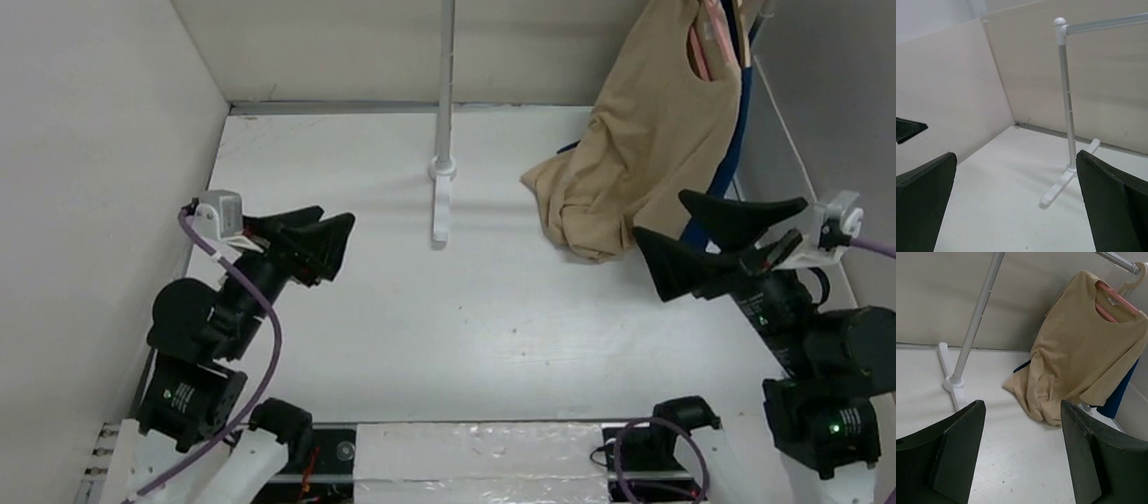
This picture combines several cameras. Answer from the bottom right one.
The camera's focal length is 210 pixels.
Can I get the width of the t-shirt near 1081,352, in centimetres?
~36.6 centimetres.
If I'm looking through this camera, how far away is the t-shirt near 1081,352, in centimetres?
~72.4 centimetres.
